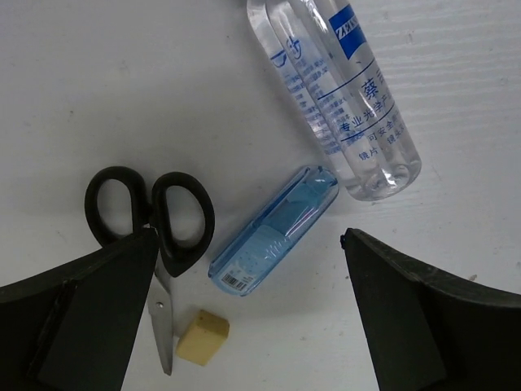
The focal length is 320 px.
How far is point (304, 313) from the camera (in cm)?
19.5
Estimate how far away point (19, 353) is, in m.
0.07
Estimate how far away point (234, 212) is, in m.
0.16
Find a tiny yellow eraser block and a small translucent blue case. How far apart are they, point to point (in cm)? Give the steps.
Tiny yellow eraser block: at (205, 336), depth ≈ 19.1 cm
Small translucent blue case: at (275, 230), depth ≈ 15.3 cm
Difference in the image plane ≈ 7.9 cm
Depth difference = 19.1 - 15.3 = 3.8 cm
Straight-line distance = sqrt(difference in the image plane^2 + depth difference^2) = sqrt(7.9^2 + 3.8^2) = 8.8 cm
